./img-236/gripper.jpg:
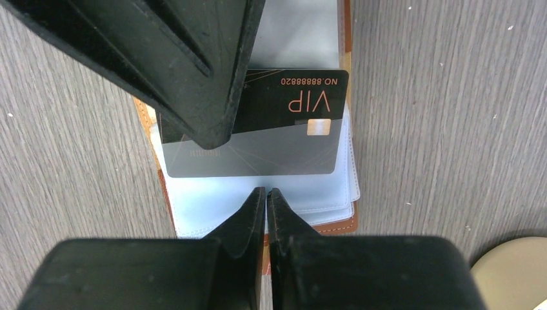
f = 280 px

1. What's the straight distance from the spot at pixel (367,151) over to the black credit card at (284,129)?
5.3 cm.
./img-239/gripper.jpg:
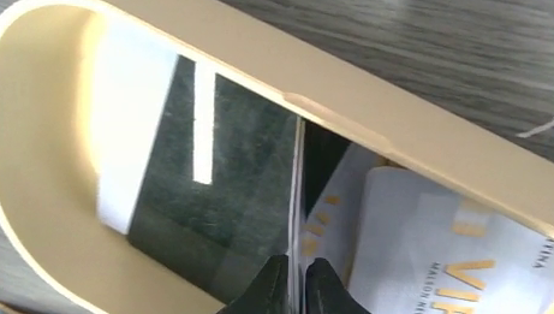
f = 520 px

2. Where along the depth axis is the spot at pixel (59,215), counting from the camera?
18.4 cm.
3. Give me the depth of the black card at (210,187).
16.5 cm.
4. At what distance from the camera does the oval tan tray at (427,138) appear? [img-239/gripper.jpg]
11.5 cm.
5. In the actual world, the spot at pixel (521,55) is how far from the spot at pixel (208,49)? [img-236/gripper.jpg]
15.9 cm.
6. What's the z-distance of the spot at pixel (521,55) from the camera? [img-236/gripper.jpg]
14.1 cm.
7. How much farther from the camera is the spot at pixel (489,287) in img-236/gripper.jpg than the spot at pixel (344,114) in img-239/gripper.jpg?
5.6 cm.
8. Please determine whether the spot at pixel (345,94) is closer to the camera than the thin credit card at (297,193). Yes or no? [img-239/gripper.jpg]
Yes.
